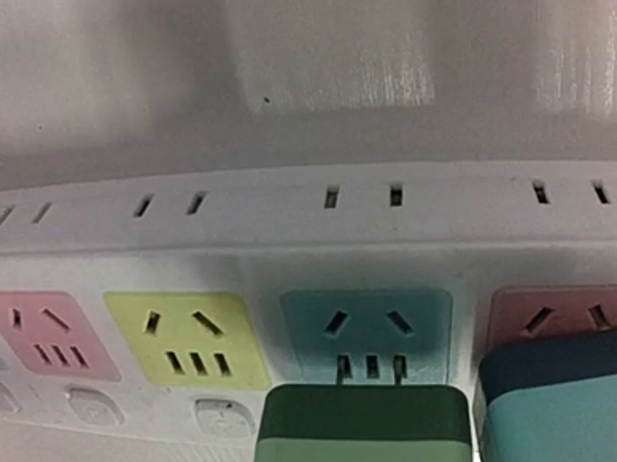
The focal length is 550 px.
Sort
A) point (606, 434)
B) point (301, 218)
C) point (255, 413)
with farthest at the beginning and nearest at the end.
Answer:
1. point (255, 413)
2. point (301, 218)
3. point (606, 434)

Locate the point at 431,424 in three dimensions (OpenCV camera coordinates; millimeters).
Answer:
(22, 35, 94)

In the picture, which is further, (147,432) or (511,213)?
(147,432)

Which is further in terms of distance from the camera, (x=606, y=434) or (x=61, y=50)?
(x=61, y=50)

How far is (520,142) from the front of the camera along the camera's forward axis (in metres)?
0.113

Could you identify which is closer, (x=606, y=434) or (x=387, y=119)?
(x=606, y=434)

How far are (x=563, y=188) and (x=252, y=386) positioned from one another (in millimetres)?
82

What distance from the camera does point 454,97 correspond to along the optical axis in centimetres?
10.9

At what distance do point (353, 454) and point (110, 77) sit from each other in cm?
9.5

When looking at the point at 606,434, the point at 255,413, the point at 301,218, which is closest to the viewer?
the point at 606,434

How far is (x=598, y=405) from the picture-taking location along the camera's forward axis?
0.087 metres

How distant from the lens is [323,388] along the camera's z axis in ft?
0.338

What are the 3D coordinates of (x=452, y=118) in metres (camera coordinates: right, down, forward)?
(0.030, -0.024, 0.112)

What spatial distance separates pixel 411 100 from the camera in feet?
0.365

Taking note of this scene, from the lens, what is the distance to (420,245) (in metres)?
0.095

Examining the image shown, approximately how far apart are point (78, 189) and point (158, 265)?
4.5 centimetres

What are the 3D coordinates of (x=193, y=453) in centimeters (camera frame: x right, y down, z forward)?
(-5.2, 9.6, 22.2)

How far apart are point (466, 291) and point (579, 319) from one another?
2.6 cm

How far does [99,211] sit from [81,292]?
19 mm

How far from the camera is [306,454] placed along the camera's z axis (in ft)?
0.303

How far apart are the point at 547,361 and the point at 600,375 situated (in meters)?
0.011

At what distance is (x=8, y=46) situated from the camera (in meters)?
0.114

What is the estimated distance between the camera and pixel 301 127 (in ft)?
0.390
